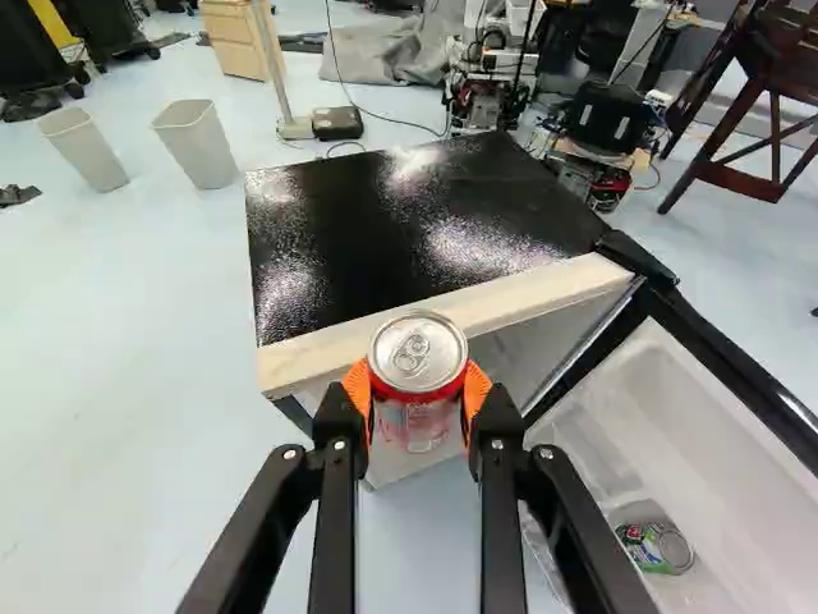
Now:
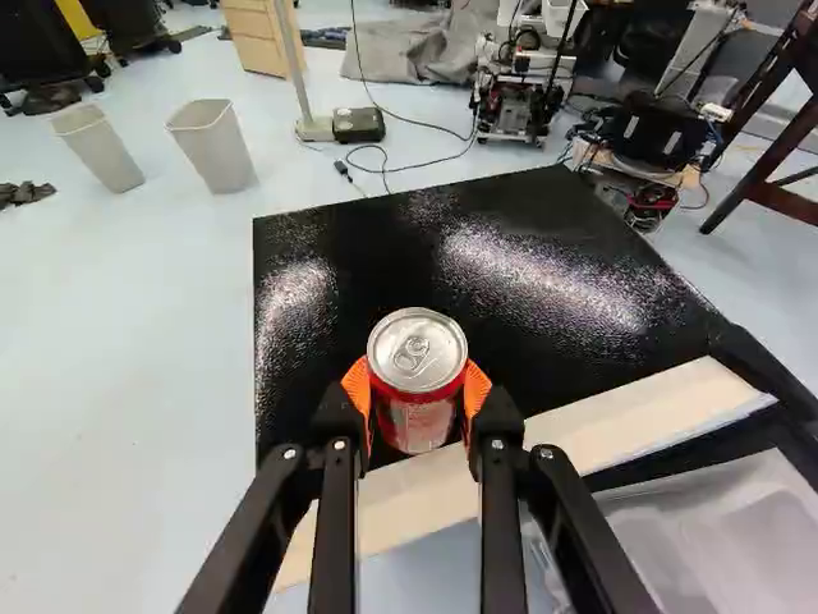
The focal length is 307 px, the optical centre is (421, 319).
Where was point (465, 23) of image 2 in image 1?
[437, 27]
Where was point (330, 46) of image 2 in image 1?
[308, 50]
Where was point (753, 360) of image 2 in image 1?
[626, 249]
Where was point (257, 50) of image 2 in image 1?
[236, 55]
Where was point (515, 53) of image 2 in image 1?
[483, 52]
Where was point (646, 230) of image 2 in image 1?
[606, 212]
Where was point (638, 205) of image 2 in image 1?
[597, 187]
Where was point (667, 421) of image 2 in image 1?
[558, 289]
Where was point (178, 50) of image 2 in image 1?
[157, 56]
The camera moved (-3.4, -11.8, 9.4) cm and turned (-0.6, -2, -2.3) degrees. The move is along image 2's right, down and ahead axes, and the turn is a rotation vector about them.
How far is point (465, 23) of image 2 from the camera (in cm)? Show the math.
Same point in image 1: (437, 27)
Lens distortion: small
Without the rotation = (437, 27) rotated by (0.6, 2, 2.3) degrees = (460, 21)
Shift in x = 460 - 465 = -5 px, too small to triangulate
Estimated depth: about 236.4 cm
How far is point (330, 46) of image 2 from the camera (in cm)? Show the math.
Same point in image 1: (308, 50)
Lens distortion: small
Without the rotation = (308, 50) rotated by (0.6, 2, 2.3) degrees = (330, 43)
Shift in y = 43 - 46 = -3 px, too small to triangulate
Estimated depth: about 335.7 cm
